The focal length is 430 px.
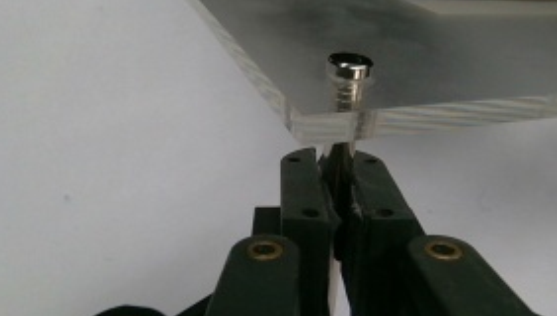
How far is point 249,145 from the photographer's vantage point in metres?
0.216

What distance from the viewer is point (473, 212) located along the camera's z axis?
0.691ft

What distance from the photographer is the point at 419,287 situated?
0.066 meters

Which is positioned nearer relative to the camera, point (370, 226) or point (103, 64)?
point (370, 226)

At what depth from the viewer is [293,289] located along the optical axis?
6.3cm

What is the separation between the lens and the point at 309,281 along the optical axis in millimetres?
79

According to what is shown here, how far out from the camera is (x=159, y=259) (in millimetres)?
168

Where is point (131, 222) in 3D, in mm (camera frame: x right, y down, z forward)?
(-60, 27, 178)

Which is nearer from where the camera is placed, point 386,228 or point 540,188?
point 386,228

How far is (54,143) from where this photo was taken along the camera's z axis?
19.8 centimetres

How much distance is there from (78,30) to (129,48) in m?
0.031

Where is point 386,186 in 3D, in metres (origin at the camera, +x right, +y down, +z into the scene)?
(0.023, 0.006, 0.092)

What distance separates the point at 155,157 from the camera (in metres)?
0.202

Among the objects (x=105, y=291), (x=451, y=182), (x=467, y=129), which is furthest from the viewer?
(x=467, y=129)

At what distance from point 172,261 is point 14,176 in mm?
78

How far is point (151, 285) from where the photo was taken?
161 millimetres

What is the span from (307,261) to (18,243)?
0.442ft

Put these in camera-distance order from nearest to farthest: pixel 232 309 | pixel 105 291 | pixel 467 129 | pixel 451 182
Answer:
pixel 232 309 → pixel 105 291 → pixel 451 182 → pixel 467 129

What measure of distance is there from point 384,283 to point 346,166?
30 millimetres

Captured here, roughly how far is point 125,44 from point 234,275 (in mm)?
217

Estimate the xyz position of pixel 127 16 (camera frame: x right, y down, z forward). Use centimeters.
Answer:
(-9.1, -8.5, 26.9)

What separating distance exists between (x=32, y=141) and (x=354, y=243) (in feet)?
0.559

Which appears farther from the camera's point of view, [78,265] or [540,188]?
[540,188]
